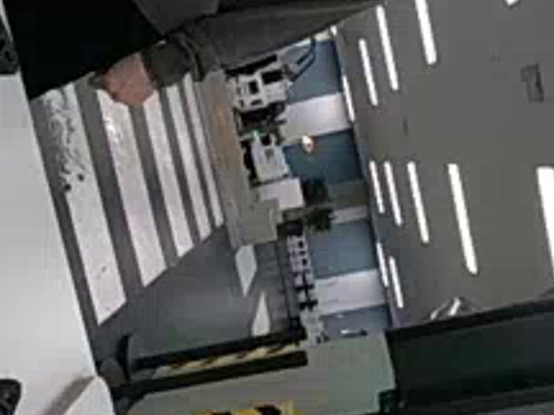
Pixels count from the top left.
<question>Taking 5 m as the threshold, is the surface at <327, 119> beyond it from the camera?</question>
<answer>yes</answer>
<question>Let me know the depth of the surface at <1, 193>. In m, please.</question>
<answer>0.52 m</answer>
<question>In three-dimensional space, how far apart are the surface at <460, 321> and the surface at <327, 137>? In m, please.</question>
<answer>10.32 m</answer>
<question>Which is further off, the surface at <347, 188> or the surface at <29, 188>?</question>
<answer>the surface at <347, 188></answer>
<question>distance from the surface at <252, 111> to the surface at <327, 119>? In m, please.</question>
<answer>2.49 m</answer>
